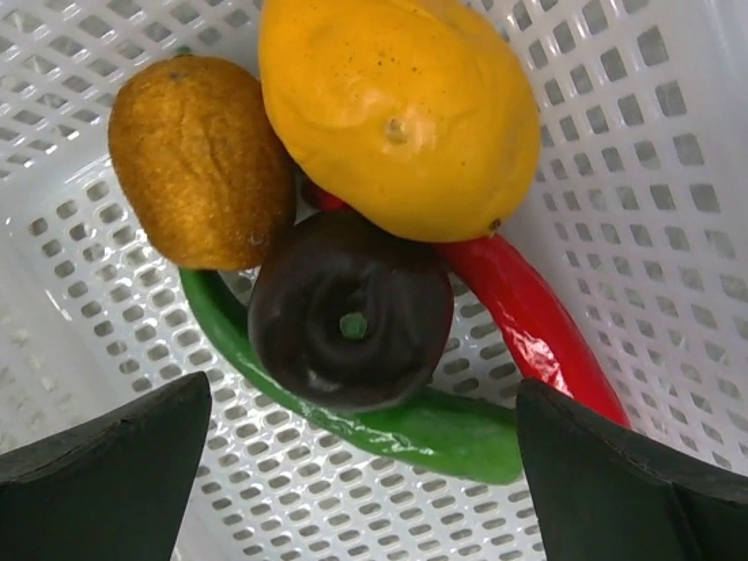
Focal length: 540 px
Input: Forward gap along the gripper's axis between gripper tips and the yellow fruit near (399,101)?
a. 0.074 m
b. 0.020 m
c. 0.141 m
d. 0.039 m
Output: d
Input: Forward gap along the gripper's axis between gripper tips and the white basket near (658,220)?
a. 0.020 m
b. 0.009 m
Output: a
Input: Forward gap along the gripper's axis between gripper tips and the long green pepper?
a. 0.024 m
b. 0.011 m
c. 0.052 m
Output: b
